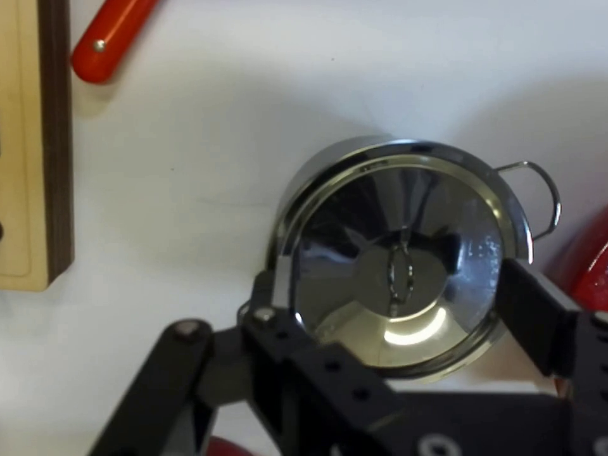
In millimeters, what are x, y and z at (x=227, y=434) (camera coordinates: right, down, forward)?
(-45, 121, 274)

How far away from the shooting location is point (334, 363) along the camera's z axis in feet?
0.315

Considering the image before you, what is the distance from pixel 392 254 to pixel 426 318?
0.031m

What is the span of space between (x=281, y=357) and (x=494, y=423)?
4.6 cm

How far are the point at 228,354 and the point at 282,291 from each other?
0.030 metres

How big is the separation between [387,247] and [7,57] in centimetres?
16.7

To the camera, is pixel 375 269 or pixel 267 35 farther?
pixel 267 35

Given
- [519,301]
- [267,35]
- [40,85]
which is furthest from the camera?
[267,35]

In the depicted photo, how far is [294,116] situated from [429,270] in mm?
99

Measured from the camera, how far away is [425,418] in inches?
3.10

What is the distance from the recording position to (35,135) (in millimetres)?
195

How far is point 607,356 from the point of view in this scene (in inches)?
3.90

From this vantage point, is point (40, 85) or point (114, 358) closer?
point (40, 85)

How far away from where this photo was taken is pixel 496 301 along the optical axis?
0.539ft

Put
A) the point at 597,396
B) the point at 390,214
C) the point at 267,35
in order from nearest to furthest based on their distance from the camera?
the point at 597,396
the point at 390,214
the point at 267,35

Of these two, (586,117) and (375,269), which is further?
(586,117)

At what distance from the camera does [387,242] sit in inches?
6.73

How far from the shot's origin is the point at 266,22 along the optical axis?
21.1cm

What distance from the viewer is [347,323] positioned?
17.9 cm

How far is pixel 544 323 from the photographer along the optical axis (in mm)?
132

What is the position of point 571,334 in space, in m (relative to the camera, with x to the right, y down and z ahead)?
(0.068, 0.027, 0.118)

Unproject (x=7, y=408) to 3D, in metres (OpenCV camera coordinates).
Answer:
(-0.166, 0.101, 0.263)

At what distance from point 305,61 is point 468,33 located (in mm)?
77
